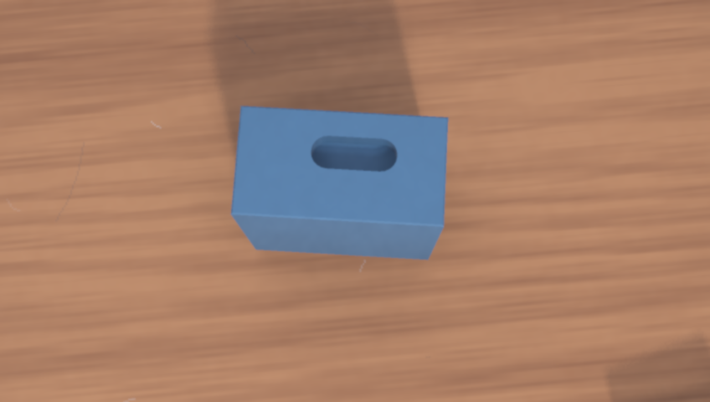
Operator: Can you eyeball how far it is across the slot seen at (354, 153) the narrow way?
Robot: 1.0 cm
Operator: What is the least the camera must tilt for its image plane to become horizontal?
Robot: 12 degrees
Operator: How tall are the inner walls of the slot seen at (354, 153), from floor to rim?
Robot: 0.7 cm
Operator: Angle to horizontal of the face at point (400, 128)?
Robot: 0 degrees
